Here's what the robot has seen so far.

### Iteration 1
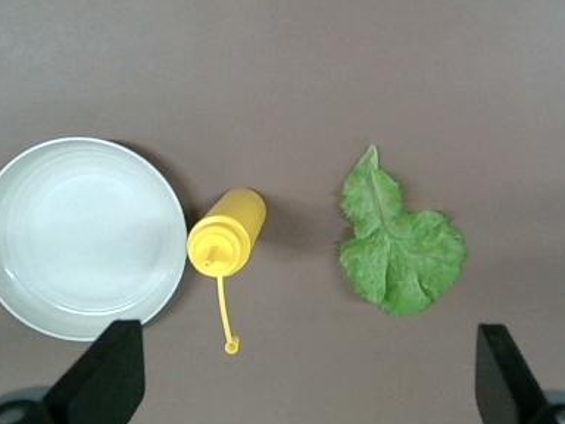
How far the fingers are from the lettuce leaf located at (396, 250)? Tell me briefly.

Approximately 0.410 metres.


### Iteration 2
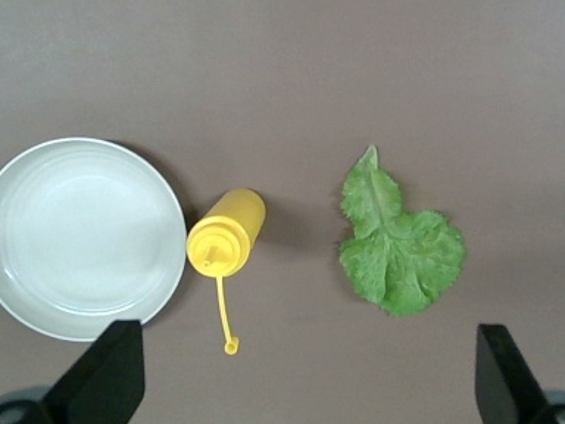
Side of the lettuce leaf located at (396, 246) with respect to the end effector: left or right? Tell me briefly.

Right, that's it.

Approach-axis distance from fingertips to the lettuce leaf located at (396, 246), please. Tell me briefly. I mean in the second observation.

Roughly 0.391 metres.

